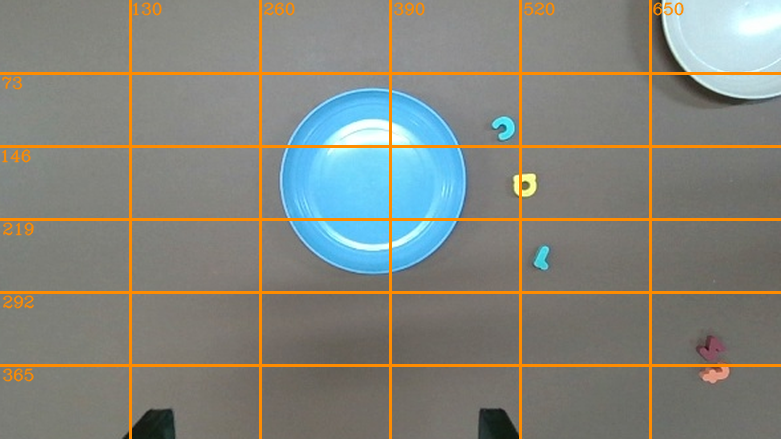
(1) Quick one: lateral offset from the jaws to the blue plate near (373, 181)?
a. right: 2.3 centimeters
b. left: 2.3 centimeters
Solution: a
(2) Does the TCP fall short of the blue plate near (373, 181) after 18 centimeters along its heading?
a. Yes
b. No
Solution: a
